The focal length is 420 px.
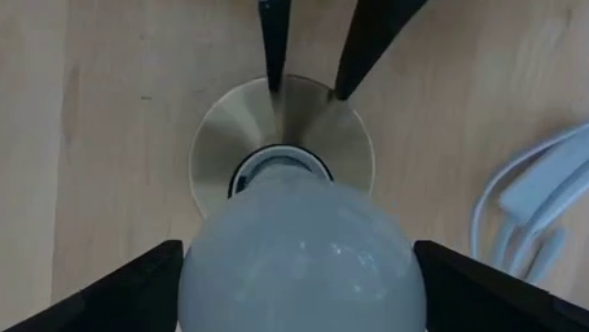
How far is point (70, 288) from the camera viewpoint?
241 millimetres

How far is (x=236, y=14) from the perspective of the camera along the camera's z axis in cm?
22.2

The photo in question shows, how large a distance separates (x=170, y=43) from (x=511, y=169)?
0.644 ft

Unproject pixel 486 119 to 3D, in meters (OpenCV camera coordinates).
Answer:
(0.102, -0.024, 0.236)

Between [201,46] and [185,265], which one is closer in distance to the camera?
[185,265]

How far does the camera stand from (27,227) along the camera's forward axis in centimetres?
23.4

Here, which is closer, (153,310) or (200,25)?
(153,310)

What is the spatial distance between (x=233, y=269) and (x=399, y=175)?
0.545 feet

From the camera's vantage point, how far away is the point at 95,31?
8.65 inches

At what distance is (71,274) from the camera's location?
23.9 centimetres

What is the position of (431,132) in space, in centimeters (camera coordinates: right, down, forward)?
(7.3, -1.7, 23.5)

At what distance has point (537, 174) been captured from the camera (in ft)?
0.735

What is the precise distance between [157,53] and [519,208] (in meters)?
0.205

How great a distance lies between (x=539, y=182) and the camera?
0.733 feet

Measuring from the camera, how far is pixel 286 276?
0.086m

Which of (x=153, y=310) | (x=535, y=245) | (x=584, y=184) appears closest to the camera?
(x=153, y=310)

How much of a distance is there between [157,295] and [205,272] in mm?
12
